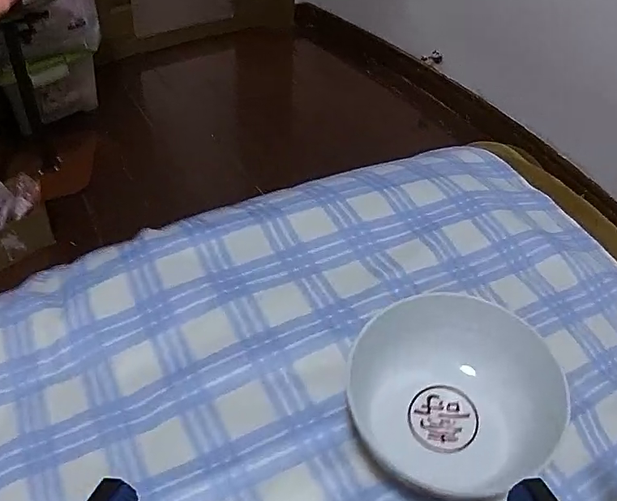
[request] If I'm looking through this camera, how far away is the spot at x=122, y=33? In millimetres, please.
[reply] 1608 millimetres
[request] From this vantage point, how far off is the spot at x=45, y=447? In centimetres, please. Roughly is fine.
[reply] 25 centimetres
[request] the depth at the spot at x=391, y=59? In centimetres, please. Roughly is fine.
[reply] 160 centimetres
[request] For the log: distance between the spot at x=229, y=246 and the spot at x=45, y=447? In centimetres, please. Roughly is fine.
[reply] 18 centimetres
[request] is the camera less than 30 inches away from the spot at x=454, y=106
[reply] Nope
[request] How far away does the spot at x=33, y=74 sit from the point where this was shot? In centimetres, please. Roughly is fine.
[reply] 116 centimetres
